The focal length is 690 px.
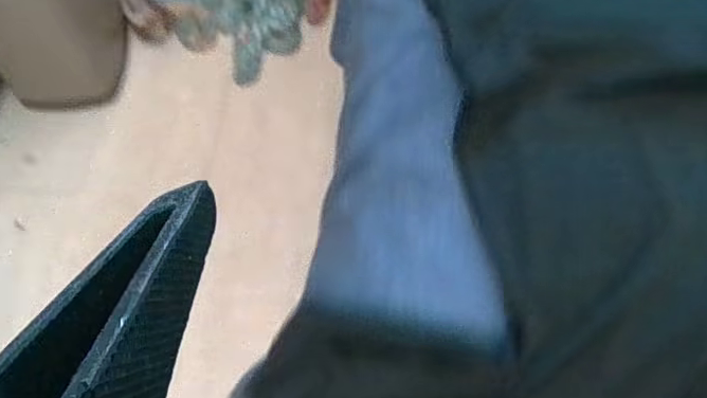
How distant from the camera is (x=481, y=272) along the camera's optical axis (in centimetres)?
38.2

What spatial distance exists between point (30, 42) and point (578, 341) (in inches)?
40.48

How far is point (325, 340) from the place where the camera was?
391 mm

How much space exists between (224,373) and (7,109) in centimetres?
63.1

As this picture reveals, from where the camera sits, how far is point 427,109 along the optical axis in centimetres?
43.4

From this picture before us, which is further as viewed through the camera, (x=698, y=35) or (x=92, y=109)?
(x=92, y=109)

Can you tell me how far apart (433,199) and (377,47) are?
0.455ft

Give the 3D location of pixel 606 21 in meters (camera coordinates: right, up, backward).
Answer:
(0.168, 0.117, -0.446)

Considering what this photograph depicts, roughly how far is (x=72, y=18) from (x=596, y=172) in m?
0.946

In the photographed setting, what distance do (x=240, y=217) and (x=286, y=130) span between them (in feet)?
0.580

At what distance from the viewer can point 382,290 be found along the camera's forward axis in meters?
0.395

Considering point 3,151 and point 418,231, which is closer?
point 418,231

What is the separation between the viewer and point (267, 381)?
40.0 cm

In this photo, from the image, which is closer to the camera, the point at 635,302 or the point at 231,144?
the point at 635,302

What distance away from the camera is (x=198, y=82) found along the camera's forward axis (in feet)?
4.171

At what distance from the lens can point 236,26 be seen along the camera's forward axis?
1.324 m

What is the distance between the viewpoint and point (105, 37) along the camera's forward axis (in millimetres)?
1203

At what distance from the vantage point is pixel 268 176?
116.6 centimetres

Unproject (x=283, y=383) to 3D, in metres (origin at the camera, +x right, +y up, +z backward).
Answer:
(-0.039, -0.106, -0.393)

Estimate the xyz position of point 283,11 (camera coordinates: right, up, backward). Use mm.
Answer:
(-128, 351, -1327)

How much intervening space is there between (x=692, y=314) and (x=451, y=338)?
13.2 centimetres
